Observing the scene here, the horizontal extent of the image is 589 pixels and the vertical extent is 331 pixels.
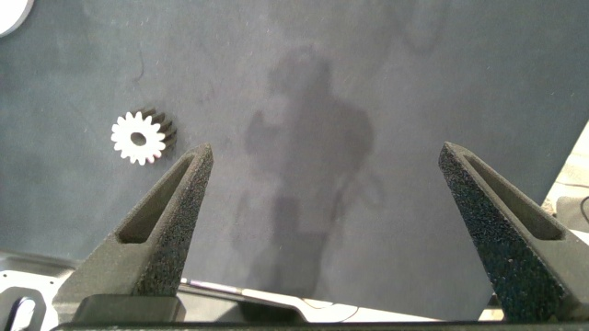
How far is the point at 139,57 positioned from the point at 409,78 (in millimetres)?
261

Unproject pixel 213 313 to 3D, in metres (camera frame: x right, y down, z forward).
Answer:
(-0.124, 0.215, 0.431)

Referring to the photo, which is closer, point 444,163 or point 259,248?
point 444,163

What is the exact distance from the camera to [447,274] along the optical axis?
14.53 inches

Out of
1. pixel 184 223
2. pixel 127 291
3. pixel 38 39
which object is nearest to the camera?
pixel 127 291

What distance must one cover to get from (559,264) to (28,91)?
408 millimetres

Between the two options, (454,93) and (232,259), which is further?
(232,259)

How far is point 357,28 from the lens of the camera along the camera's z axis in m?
0.28

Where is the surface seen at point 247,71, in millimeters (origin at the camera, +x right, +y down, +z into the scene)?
(-50, -92, 288)

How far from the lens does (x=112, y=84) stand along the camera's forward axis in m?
0.29

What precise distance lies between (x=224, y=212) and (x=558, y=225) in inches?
11.96

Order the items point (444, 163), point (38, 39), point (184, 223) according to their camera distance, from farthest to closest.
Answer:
point (38, 39) → point (444, 163) → point (184, 223)

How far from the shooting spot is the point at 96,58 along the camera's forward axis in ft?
0.93

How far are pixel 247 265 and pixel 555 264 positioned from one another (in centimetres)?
33.3

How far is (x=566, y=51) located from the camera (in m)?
0.28

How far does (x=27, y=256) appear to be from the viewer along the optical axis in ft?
1.38

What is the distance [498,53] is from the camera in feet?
0.93

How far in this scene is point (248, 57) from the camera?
0.28 meters

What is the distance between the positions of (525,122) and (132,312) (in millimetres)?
369

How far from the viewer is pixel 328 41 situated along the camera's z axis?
28.0cm

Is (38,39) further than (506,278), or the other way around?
(38,39)

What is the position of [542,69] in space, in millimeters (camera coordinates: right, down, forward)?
(237, -94, 288)

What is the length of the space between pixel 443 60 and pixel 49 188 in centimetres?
43.6
